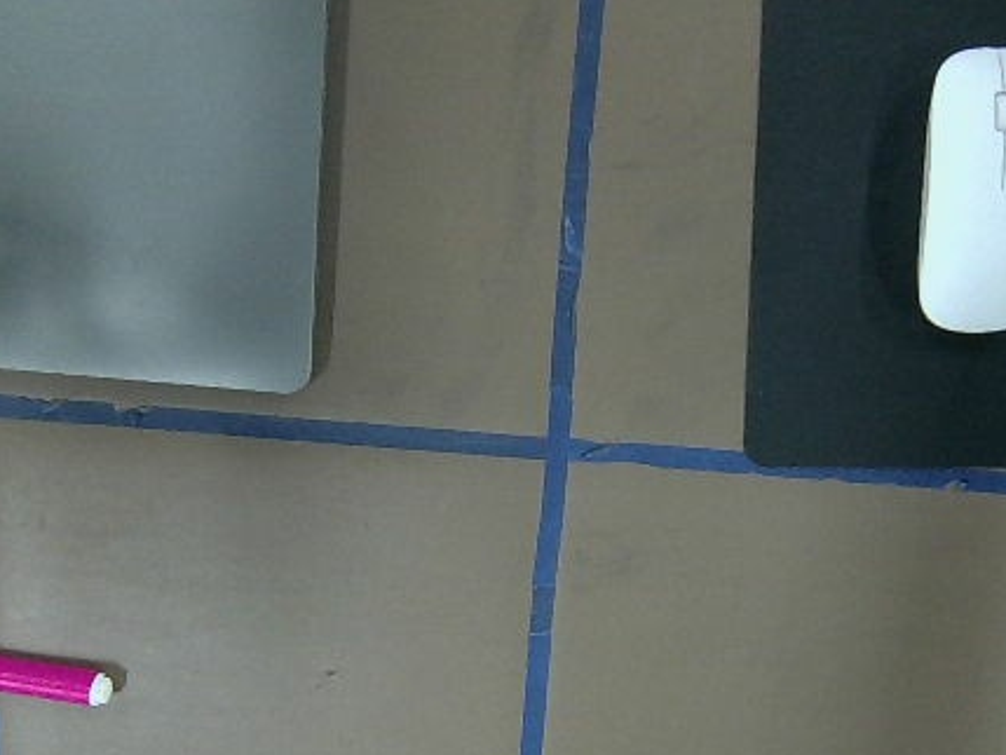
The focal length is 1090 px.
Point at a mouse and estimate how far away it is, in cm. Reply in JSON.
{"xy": [995, 181], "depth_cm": 42.6}
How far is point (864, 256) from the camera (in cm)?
46.3
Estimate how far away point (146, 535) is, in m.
0.479
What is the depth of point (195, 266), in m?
0.449
